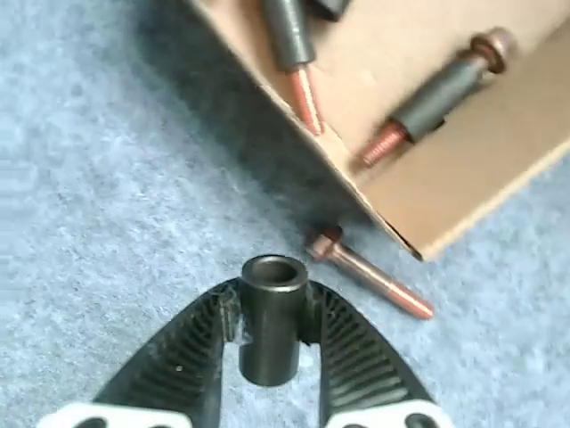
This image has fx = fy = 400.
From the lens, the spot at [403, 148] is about 17.9 cm away.
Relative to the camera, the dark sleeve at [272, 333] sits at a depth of 11.4 cm.
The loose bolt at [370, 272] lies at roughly 18.7 cm from the camera.
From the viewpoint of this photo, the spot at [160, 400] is 7.8 cm away.
